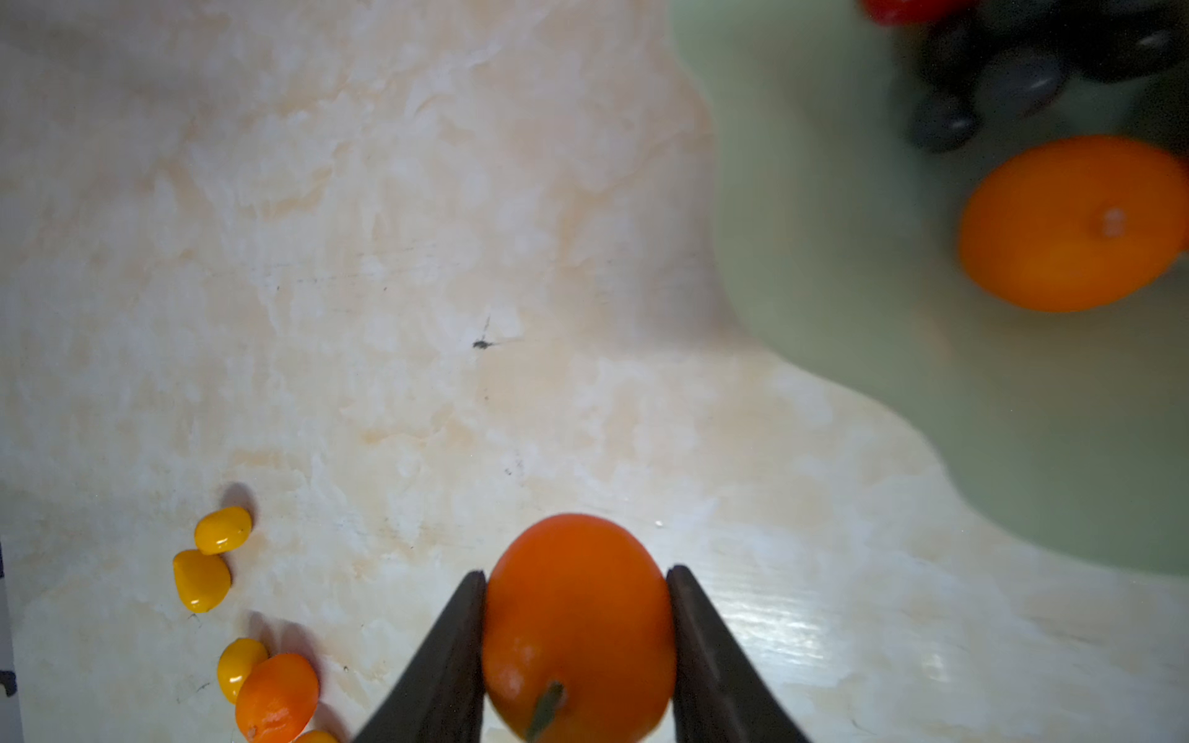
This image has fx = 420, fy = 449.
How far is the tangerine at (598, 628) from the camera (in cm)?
8.0
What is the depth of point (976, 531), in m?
0.141
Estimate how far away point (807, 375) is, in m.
0.156
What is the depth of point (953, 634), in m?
0.145
